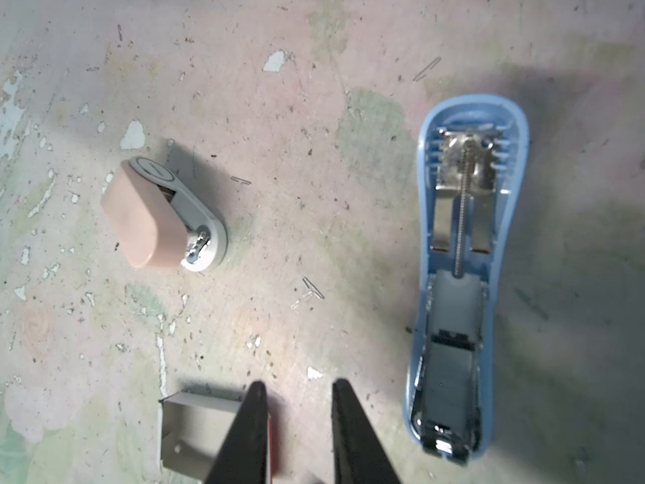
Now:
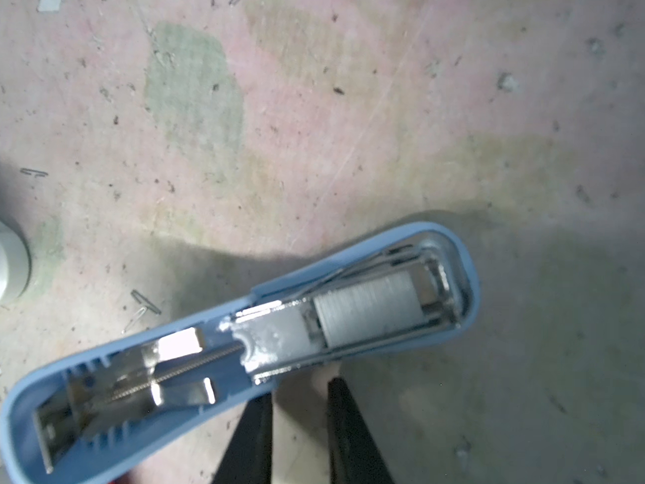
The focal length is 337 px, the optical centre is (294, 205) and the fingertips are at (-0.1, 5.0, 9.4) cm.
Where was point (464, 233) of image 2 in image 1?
[600, 277]
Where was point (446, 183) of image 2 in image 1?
[586, 236]
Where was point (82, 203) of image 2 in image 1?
[274, 207]
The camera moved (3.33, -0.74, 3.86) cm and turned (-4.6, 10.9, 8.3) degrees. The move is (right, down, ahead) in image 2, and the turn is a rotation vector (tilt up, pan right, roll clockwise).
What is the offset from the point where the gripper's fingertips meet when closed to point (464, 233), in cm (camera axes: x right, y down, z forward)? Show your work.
In image 1: (600, 277)
Lens distortion: small
Without the rotation = (600, 277) rotated by (4.6, -10.9, -8.3) degrees = (502, 207)
Disparity in x = 502 − 464 = 38 px
Pixels from centre = 502 − 294 = 208 px
Depth = (focal length × move right − pixels from centre × move ahead) / disparity = (337 × 3.33 − 208 × 3.86) / 38 = (1122.21 − 802.88) / 38 = 319.33 / 38 = 8.4 cm
Right of the camera = (x − centre x) × depth / focal length = (464 − 294) × 8.4 / 337 = 4.2 cm
Down from the camera = (y − centre y) × depth / focal length = (233 − 205) × 8.4 / 337 = 0.7 cm
From the fingertips = (right, down, depth) − fingertips = (4.2, 0.7, 8.4) − (-0.1, 5.0, 9.4) = (4.3, -4.3, -1.0) cm
Between the fingers? no
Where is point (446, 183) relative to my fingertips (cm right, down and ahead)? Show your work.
In image 1: (586, 236)
Lens distortion: small
Without the rotation = (586, 236) rotated by (4.6, -10.9, -8.3) degrees = (488, 174)
Disparity in x = 488 − 446 = 42 px
Pixels from centre = 488 − 294 = 194 px
Depth = (focal length × move right − pixels from centre × move ahead) / disparity = (337 × 3.33 − 194 × 3.86) / 42 = (1122.21 − 748.84) / 42 = 373.37 / 42 = 8.9 cm
Right of the camera = (x − centre x) × depth / focal length = (446 − 294) × 8.9 / 337 = 4.0 cm
Down from the camera = (y − centre y) × depth / focal length = (183 − 205) × 8.9 / 337 = -0.6 cm
From the fingertips = (right, down, depth) − fingertips = (4.0, -0.6, 8.9) − (-0.1, 5.0, 9.4) = (4.1, -5.6, -0.5) cm
Between the fingers? no
